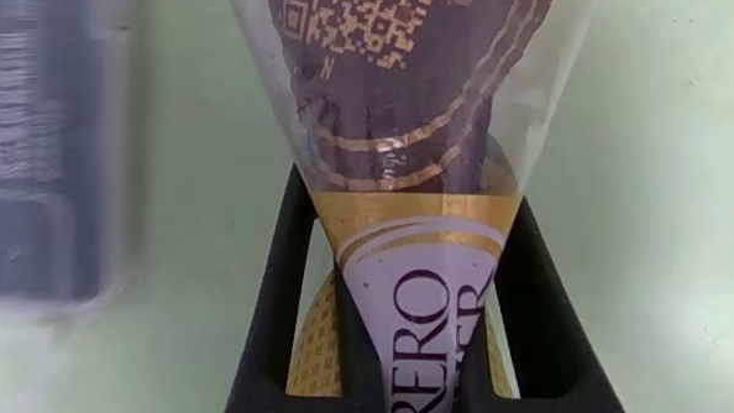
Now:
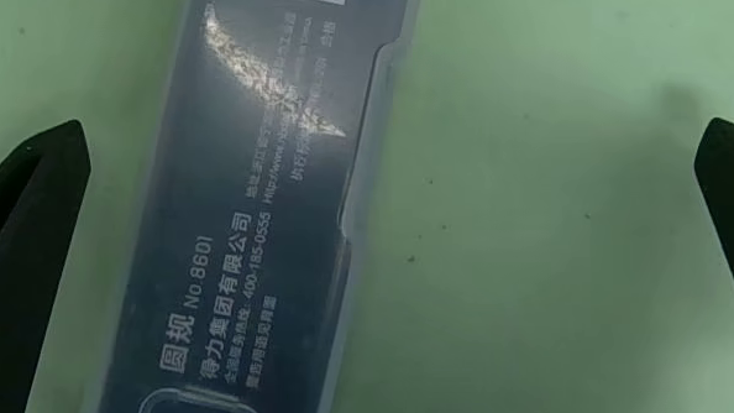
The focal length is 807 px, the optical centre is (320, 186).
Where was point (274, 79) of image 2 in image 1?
out of view
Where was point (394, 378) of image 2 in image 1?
[195, 162]
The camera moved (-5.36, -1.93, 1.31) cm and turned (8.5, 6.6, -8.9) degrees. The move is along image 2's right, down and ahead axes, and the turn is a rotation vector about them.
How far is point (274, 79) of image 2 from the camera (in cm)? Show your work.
Same point in image 1: out of view, so can't triangulate
Depth by eye ≈ 12.5 cm
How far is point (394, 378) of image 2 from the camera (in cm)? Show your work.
Same point in image 1: (195, 162)
Lens distortion: small
Corrected for the turn = (195, 162) rotated by (-8.5, -6.6, 8.9) degrees = (93, 256)
Shift in x = 93 − 394 = -301 px
Pixels from centre = 93 − 320 = -227 px
Depth = (focal length × move right − pixels from centre × move ahead) ÷ shift = (807 × (-5.36) − (-227) × 1.31) ÷ (-301) = (-4325.52 − (-297.37)) ÷ (-301) = -4028.15 ÷ (-301) = 13.4 cm
